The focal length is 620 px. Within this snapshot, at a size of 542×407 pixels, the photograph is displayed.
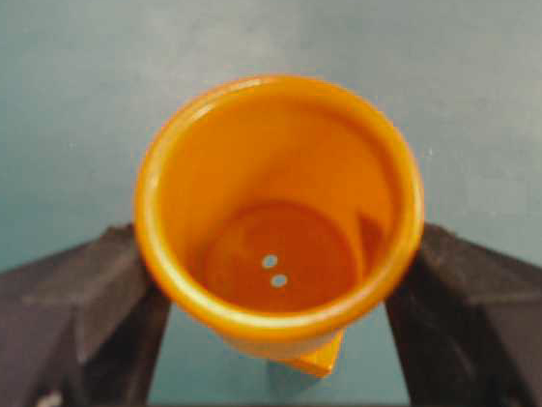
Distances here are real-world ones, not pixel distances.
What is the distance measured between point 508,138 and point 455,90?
3.5 centimetres

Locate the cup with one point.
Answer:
[279,215]

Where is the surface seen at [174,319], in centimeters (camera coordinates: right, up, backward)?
(-3.9, -4.7, -25.0)

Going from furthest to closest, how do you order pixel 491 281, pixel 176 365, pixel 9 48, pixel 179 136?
pixel 9 48
pixel 176 365
pixel 179 136
pixel 491 281

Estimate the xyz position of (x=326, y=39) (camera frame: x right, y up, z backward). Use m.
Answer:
(0.028, 0.083, -0.309)

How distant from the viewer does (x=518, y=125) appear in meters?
0.30

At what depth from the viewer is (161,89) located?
0.29 metres

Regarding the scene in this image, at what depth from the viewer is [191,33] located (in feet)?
1.00

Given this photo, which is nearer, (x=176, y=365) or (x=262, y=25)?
(x=176, y=365)

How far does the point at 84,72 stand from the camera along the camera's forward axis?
29.0cm

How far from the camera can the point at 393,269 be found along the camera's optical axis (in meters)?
0.11

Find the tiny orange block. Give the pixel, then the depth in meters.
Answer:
(320, 360), 0.224 meters

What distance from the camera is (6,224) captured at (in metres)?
0.26

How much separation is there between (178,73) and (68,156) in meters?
0.07

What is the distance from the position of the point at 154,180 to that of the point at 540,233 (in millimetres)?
219

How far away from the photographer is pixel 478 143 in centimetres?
29.4

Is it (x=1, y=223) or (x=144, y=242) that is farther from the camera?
(x=1, y=223)

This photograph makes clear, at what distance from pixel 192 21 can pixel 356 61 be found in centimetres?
8.4

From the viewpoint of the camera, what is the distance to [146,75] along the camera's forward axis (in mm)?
292
